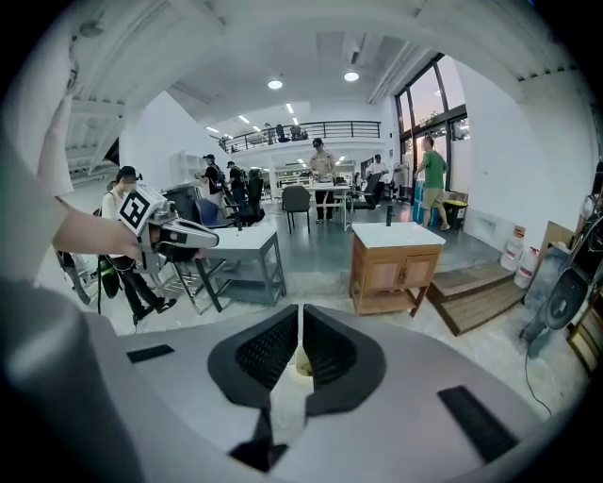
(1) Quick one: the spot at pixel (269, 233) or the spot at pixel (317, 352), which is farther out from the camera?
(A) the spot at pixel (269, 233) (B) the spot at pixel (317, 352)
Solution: (A) the spot at pixel (269, 233)
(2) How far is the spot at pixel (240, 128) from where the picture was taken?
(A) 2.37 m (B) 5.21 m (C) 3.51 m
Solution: (B) 5.21 m
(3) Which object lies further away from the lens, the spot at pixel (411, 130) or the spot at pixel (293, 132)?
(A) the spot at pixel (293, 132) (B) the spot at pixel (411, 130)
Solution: (A) the spot at pixel (293, 132)
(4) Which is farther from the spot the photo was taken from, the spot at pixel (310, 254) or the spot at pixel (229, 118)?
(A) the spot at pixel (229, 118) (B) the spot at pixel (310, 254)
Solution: (A) the spot at pixel (229, 118)
